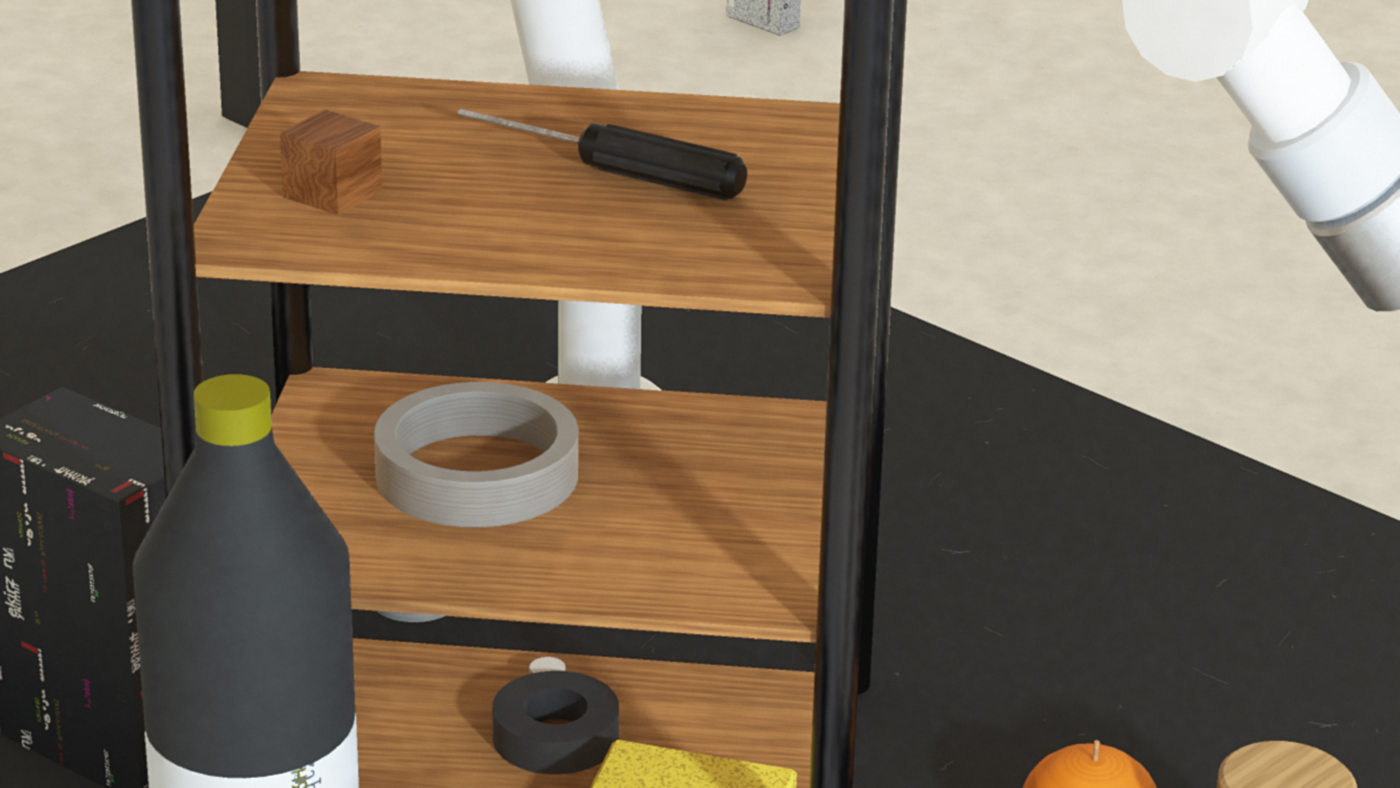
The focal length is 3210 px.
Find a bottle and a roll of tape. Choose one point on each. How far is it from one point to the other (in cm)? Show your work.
Bottle: pixel (244, 614), depth ≈ 127.6 cm
Roll of tape: pixel (555, 740), depth ≈ 157.1 cm
Gap across the image ≈ 13.7 cm
Depth gap = 157.1 − 127.6 = 29.5 cm
Distance = √(gap across the image² + depth gap²) = √(13.7² + 29.5²) = 32.5 cm
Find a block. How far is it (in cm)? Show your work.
Location: (331, 161)
Opposite edges: (281, 164), (380, 160)
Apparent size = √((380 − 281)² + (164 − 160)²) = 99 px
Actual size ≈ 4.3 cm
Distance = focal length × actual size / apparent size = 3210 × 4.3 / 99 = 139.4 cm
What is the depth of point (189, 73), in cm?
471.3
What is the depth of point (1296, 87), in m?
1.414
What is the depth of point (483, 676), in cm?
165.3
